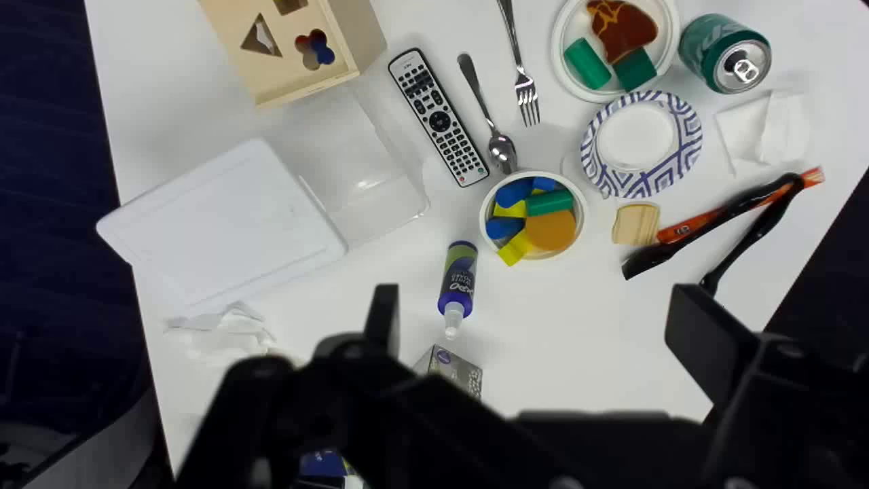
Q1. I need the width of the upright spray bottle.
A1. Just about 1.9 in.

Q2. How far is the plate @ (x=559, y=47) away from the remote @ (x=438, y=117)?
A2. I get 7.0 in.

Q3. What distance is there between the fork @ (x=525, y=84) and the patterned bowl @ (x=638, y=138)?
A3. I'd say 6.9 in.

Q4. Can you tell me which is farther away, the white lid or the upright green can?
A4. The white lid is further.

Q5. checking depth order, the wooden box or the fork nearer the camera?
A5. The wooden box, it seems.

